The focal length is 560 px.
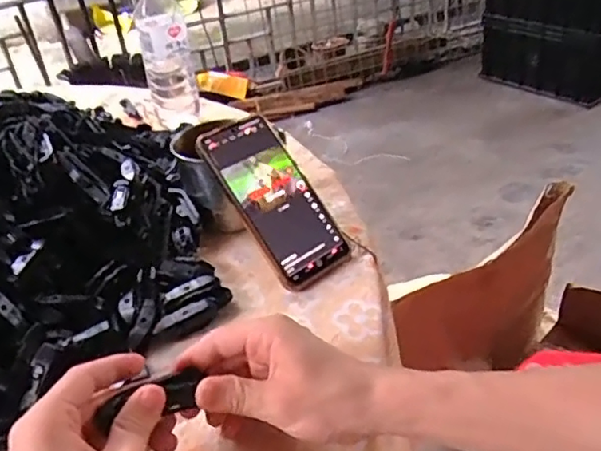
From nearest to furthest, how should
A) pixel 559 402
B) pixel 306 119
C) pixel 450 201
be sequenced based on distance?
1. pixel 559 402
2. pixel 450 201
3. pixel 306 119

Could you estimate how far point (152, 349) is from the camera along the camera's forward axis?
17.62 inches

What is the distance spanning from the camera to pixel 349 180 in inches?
76.47

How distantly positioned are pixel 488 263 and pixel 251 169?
53.6 centimetres

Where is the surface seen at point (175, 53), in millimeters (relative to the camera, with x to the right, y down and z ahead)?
(-169, -234, 742)

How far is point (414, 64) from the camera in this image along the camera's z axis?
2.79m

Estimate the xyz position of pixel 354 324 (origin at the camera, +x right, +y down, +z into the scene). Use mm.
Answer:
(44, 81, 466)

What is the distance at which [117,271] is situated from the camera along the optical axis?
0.50 m

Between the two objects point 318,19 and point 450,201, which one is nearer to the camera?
point 450,201

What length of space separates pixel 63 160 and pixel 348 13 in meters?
2.20

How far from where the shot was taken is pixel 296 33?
2.50m

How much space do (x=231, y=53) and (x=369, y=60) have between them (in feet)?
2.14

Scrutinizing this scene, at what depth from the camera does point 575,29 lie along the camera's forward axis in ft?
7.80

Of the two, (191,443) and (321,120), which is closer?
(191,443)

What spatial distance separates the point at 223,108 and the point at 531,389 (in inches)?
25.22

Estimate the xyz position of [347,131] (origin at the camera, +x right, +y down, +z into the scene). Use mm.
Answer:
(208, -420, 2488)

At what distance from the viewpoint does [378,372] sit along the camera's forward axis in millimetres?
359

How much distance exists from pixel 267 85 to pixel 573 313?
168.5 cm

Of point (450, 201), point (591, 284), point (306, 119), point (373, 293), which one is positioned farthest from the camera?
point (306, 119)

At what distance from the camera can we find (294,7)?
2380mm

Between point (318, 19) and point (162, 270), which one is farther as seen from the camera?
point (318, 19)

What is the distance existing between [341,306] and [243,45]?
227.7cm

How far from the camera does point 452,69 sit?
2.77 meters
